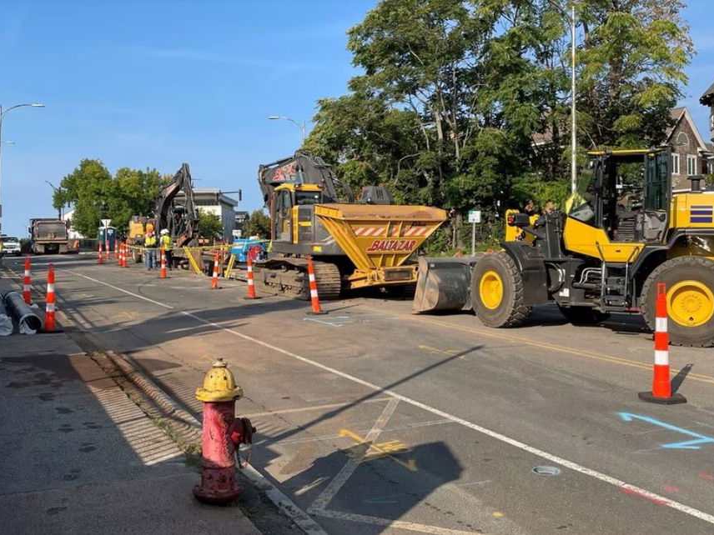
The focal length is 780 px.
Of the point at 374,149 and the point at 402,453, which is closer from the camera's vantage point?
the point at 402,453

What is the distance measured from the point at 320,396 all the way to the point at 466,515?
11.9 ft

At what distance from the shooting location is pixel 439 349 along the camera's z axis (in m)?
11.4

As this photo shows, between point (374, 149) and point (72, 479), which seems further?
point (374, 149)

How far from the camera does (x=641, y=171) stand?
12.7 metres

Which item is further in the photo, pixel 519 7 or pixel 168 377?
pixel 519 7

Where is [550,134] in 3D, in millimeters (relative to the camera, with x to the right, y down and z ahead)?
(11537, -7949, 46887)

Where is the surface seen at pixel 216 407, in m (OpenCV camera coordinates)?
(-0.90, 0.89, 5.01)

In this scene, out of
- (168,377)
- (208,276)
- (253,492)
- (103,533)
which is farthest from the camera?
(208,276)

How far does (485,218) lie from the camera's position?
40.0m

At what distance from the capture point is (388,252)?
60.8 ft

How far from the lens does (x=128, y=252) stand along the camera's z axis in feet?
141

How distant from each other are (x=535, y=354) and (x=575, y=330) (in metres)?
2.91

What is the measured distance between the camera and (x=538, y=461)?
6.17 metres

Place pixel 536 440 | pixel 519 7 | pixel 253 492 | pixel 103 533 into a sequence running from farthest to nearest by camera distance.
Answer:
1. pixel 519 7
2. pixel 536 440
3. pixel 253 492
4. pixel 103 533

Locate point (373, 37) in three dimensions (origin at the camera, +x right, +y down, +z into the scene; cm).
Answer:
(84, -1195, 4060)

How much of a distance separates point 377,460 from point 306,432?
106cm

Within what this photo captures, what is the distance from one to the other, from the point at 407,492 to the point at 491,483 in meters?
0.63

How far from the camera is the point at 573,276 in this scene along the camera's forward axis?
43.7 ft

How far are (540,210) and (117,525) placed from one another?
3258 cm

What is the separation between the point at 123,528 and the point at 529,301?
9815 millimetres

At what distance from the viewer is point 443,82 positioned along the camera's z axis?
135ft

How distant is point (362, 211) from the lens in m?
17.8
